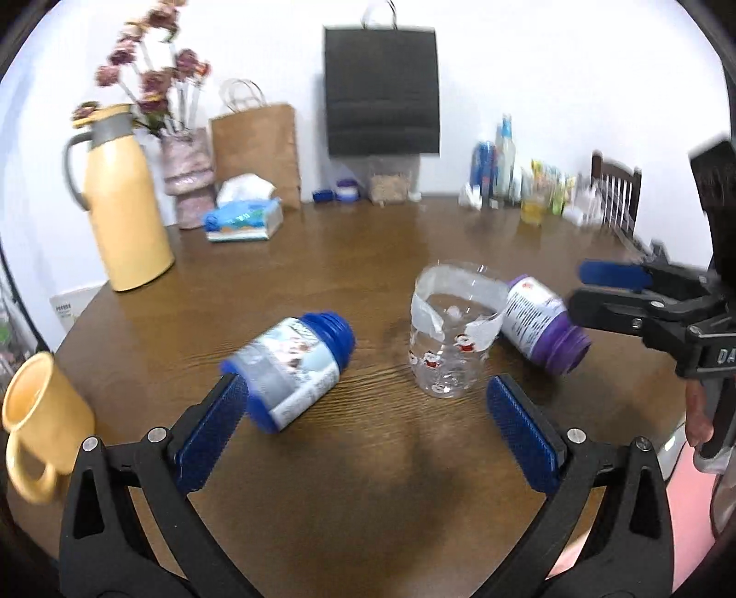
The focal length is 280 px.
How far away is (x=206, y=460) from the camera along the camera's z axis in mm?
68

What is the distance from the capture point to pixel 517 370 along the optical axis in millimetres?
231

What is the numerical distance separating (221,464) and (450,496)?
15.9 centimetres

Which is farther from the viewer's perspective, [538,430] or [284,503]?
[284,503]

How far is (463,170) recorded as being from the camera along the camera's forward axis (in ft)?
2.439

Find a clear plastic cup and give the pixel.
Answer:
(448, 329)

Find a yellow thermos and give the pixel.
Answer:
[124, 203]

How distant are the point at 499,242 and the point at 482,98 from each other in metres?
0.491

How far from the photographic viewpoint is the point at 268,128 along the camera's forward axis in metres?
0.537

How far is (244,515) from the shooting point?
0.419ft

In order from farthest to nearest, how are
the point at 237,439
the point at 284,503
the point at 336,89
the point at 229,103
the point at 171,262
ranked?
the point at 229,103 → the point at 336,89 → the point at 171,262 → the point at 237,439 → the point at 284,503

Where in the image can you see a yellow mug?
[39,414]

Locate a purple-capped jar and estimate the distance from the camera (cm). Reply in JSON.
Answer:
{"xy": [545, 323], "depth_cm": 20.7}

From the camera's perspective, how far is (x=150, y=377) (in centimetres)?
21.5

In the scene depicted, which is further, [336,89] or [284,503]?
[336,89]

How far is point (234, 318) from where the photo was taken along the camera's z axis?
0.982 feet

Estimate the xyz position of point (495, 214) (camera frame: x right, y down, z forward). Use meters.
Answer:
(0.314, -0.191, 0.621)

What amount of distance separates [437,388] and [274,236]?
0.413 m

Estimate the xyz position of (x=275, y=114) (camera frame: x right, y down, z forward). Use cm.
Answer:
(-20.6, -40.4, 52.7)

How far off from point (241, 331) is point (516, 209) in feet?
2.366

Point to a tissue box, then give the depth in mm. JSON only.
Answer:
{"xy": [245, 217], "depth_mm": 458}

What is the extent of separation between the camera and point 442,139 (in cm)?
68.2

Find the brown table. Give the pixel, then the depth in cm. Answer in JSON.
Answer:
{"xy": [368, 483], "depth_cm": 15.5}
